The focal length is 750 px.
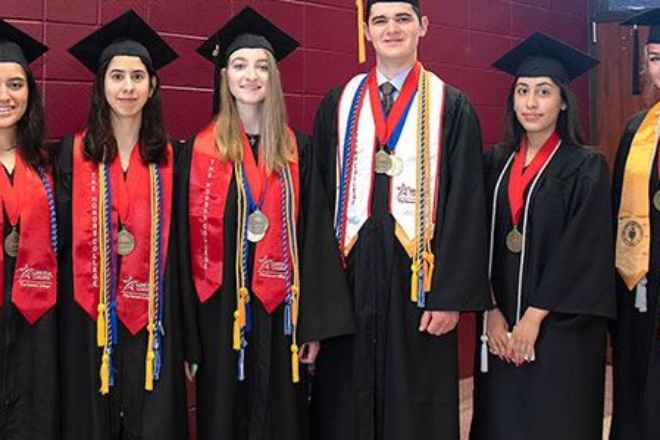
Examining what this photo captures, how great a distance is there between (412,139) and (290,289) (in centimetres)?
62

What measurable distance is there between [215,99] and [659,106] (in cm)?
146

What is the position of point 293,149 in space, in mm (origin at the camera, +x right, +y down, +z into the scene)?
(-122, -229, 2448)

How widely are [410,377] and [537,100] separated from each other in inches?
38.5

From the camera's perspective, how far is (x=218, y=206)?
2.32m

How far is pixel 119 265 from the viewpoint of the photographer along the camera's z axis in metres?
2.24

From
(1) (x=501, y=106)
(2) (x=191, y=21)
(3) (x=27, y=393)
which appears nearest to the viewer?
(3) (x=27, y=393)

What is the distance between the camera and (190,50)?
11.3 feet

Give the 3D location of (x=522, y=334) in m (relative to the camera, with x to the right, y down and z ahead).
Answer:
(0.60, 0.36, 2.45)

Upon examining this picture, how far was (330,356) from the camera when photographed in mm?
2469

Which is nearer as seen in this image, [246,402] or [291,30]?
[246,402]

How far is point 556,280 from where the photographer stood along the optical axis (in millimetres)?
2427

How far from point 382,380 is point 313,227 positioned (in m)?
0.53

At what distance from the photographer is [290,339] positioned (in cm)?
238

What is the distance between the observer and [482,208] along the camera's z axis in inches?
97.5

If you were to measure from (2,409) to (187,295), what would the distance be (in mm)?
646

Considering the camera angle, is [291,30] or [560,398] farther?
[291,30]

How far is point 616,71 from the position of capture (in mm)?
5458

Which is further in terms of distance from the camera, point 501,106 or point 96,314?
point 501,106

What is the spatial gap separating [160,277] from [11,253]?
45cm

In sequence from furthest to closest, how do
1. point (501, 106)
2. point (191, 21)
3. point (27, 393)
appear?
point (501, 106)
point (191, 21)
point (27, 393)

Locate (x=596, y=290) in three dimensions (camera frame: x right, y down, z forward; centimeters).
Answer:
(81, 22, 242)

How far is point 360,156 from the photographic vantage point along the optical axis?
97.6 inches
